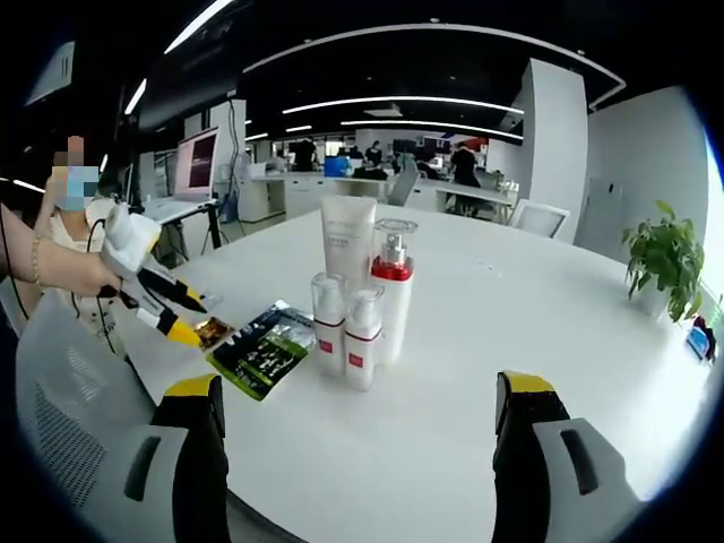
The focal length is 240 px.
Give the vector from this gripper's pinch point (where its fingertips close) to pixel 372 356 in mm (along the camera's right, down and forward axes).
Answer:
(2, 23, 86)

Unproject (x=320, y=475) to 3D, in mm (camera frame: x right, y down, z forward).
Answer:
(-32, 174, 148)

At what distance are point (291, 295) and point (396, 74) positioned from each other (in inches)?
180.15

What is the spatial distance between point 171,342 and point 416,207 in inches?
90.75

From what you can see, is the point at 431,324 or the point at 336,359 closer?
the point at 336,359

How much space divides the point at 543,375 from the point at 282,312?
15.67 inches

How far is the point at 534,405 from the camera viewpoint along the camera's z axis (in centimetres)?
6.2

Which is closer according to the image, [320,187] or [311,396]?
[311,396]

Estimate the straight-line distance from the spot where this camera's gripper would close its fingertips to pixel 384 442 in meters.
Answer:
0.117

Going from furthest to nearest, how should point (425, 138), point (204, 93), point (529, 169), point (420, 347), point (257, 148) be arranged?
point (257, 148)
point (425, 138)
point (529, 169)
point (204, 93)
point (420, 347)

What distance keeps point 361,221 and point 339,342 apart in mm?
118

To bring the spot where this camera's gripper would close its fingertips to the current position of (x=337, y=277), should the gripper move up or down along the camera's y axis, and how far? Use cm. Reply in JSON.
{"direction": "up", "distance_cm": 5.0}

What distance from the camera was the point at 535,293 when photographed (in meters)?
0.418

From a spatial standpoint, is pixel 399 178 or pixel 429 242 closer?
pixel 429 242

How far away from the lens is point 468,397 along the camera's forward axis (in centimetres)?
22.1

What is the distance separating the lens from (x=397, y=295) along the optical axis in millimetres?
224

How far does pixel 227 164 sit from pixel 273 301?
4.364 meters

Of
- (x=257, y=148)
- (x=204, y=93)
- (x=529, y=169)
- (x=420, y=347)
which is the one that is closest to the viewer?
(x=420, y=347)

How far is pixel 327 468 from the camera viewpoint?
15.5 centimetres

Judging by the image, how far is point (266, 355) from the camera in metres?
0.274

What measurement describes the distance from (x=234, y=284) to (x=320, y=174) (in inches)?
112.74

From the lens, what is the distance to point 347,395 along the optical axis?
233 millimetres

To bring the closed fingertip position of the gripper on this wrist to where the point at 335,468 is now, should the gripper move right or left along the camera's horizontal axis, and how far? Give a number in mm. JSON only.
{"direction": "left", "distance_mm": 31}

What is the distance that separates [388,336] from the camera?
0.248 meters

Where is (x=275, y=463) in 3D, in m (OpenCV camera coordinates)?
(-0.074, 0.171, 0.154)

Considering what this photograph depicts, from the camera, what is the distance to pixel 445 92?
11.900 ft

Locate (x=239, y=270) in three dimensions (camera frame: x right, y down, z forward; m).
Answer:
(-0.268, -0.003, 0.494)
